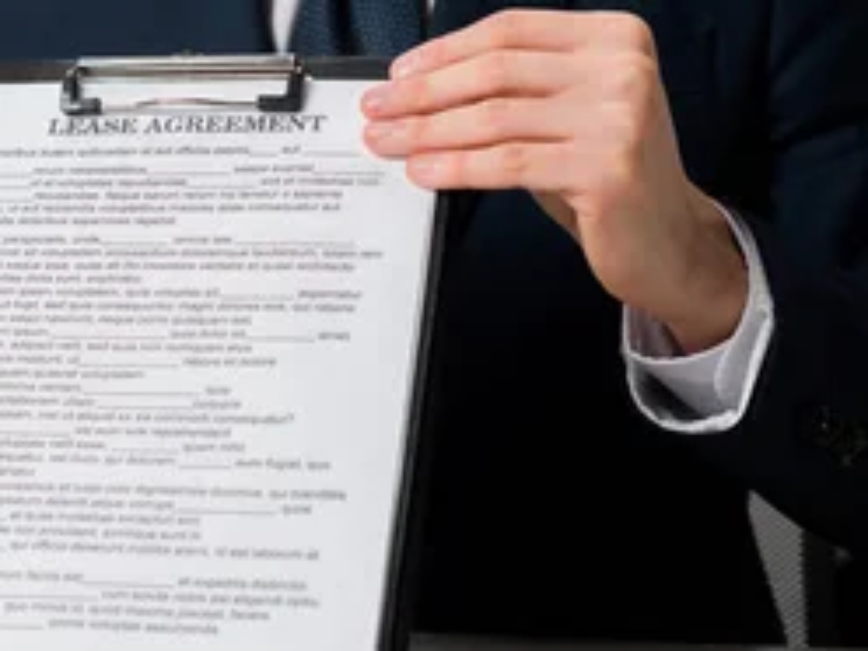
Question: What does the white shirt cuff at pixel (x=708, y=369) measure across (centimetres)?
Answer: approx. 8.0cm

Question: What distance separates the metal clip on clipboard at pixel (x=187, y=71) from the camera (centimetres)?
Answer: approx. 151.4cm

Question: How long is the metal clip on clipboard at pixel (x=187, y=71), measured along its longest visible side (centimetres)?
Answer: approx. 10.0cm

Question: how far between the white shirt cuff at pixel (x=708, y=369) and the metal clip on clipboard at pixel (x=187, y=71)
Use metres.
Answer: approx. 0.246m

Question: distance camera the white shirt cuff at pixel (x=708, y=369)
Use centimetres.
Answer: approx. 150.7cm

